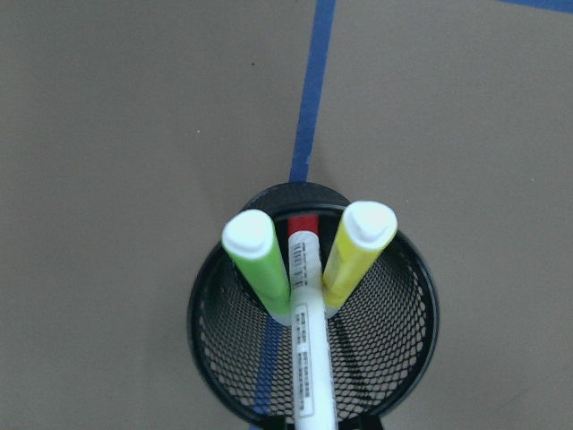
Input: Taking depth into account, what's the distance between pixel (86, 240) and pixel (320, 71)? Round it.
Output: 16 cm
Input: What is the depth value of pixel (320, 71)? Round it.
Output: 22 cm
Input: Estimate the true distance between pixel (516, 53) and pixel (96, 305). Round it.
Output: 28 cm
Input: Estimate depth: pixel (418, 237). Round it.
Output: 24 cm
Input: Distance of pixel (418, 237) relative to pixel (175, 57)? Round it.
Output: 17 cm
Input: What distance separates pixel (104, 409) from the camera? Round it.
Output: 26 cm
